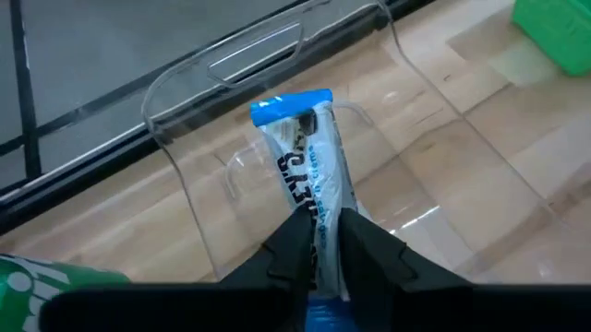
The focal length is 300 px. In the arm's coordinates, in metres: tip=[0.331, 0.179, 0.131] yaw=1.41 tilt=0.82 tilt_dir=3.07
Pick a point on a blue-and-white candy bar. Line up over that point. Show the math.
Blue-and-white candy bar: pixel (309, 157)
Where the gripper would land: (325, 220)
Offset right in the picture ≈ -0.004 m
Offset up in the picture ≈ 0.019 m
Picture right, in the arm's axes = (cos(yaw), sin(yaw)) = (cos(1.41), sin(1.41)) = (0.160, 0.987)
Picture up, in the arm's axes = (-sin(yaw), cos(yaw)) = (-0.987, 0.160)
Move = offset right × picture right + offset up × picture up = -0.004 × (0.160, 0.987) + 0.019 × (-0.987, 0.160) = (-0.019, -0.001) m
New position = tip + move = (0.331, 0.179) + (-0.019, -0.001) = (0.312, 0.178) m
Distance to move = √((-0.019)² + (-0.001)²) = 0.019 m
Lined up before the move (within 0.02 m)? 0.019 < 0.02, so yes
